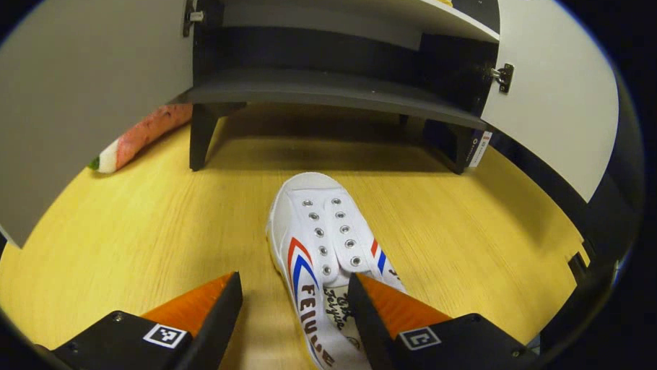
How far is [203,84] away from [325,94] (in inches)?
6.09

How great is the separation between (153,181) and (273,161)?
17.7 cm

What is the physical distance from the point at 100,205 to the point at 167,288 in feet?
0.581

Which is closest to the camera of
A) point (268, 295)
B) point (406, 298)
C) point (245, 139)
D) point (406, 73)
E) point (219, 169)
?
point (406, 298)

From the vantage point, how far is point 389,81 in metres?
0.461

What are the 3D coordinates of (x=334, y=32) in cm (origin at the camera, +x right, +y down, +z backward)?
(2.8, -37.7, -40.3)

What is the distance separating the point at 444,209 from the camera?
29.0 centimetres

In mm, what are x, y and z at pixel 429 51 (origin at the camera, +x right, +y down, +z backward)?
(254, -351, -422)

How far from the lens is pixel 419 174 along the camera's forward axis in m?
0.357

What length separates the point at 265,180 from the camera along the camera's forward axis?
28.4 cm

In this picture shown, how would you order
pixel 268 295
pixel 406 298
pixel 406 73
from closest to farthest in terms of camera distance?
pixel 406 298 → pixel 268 295 → pixel 406 73

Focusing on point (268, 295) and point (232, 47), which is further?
point (232, 47)

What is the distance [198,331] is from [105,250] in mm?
186

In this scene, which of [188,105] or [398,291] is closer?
[398,291]

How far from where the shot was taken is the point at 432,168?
382 mm

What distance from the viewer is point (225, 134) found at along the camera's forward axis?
0.375 meters

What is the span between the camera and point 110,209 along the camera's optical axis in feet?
0.606

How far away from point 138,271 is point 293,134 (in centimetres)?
34.7

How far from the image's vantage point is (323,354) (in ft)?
0.317

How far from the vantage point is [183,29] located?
5.48 inches

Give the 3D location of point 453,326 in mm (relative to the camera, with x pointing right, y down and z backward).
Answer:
(57, 68, -70)

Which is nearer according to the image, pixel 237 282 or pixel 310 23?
pixel 237 282

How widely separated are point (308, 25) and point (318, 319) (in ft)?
1.786
